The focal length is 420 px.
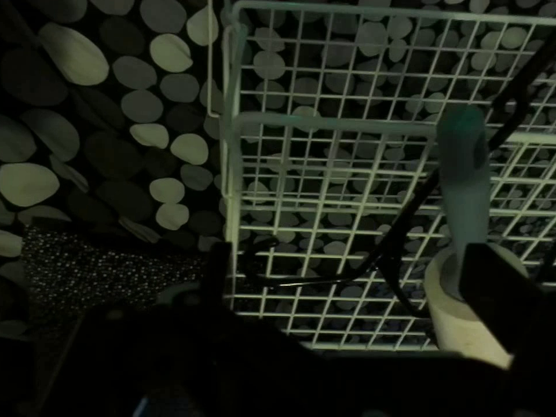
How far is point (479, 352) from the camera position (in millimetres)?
285

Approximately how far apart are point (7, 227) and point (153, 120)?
31.8 centimetres

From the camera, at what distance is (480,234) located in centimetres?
22.8

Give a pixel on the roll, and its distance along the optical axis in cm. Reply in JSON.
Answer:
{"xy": [459, 325], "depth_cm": 28.3}

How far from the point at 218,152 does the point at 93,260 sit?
0.269 metres

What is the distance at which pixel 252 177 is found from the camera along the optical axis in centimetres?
68.0

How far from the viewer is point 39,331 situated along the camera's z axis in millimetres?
721

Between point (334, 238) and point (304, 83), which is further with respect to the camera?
point (334, 238)

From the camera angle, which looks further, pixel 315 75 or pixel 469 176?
pixel 315 75

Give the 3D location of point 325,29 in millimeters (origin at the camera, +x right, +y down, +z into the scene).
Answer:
(59, -221, 530)

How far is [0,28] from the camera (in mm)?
502

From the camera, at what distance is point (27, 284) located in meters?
0.677

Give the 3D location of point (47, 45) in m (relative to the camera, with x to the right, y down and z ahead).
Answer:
(-0.285, -0.202, 0.518)

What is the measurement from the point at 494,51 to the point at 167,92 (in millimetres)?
424

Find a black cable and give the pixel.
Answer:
(403, 222)

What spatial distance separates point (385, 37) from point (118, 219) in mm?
490

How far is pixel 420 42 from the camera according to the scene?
552 millimetres

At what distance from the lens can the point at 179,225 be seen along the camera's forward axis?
72.5 cm

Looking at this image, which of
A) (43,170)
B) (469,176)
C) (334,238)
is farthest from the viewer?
(334,238)
